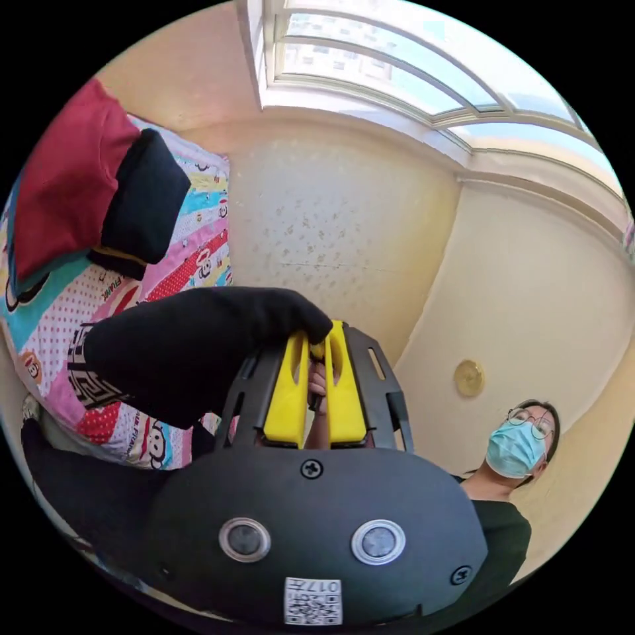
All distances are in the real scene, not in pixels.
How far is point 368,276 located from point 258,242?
1.245m

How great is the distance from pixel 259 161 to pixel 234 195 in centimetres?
37.9

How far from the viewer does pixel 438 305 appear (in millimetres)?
2273

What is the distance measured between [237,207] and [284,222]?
18.66 inches

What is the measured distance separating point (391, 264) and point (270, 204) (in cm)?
145.2

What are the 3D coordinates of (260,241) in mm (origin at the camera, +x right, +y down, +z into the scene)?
(-574, -804, 1647)

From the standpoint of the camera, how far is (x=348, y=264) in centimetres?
195.0

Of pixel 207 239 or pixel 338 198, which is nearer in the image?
pixel 207 239

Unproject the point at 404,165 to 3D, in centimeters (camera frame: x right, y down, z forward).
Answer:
(84.8, -160.4, 136.3)

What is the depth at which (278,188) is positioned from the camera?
1387mm

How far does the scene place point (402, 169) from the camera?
1386mm

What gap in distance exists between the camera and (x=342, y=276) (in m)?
2.026

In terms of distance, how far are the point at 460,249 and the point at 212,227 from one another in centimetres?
262.6

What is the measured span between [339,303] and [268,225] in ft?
3.851

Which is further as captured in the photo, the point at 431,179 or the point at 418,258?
the point at 418,258

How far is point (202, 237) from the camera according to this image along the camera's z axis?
39.43 inches

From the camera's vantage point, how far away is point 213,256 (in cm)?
125.1

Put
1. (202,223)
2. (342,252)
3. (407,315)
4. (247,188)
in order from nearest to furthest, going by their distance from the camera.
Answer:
(202,223) → (247,188) → (342,252) → (407,315)

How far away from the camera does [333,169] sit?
134.9cm

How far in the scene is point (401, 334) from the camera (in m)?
2.743

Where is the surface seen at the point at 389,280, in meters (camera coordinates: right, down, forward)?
(0.833, -0.539, 2.142)

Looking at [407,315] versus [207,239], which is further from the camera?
[407,315]

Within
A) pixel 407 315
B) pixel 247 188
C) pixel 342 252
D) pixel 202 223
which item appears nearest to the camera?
pixel 202 223
